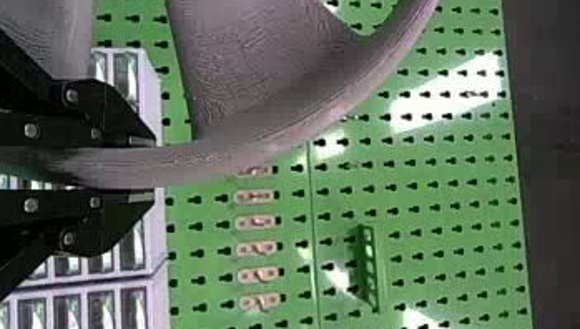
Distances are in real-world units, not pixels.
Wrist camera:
Query: distance from pixel (x=256, y=255) to pixel (x=366, y=25)? No need to be exact.
Result: Approx. 52 cm
Query: Distance of pixel (x=512, y=175) relative to pixel (x=459, y=248)? No need to be exact.
Result: Approx. 21 cm
Query: Between pixel (x=157, y=319) and pixel (x=399, y=238), what's the distance? No need to be exact.
Result: Approx. 47 cm
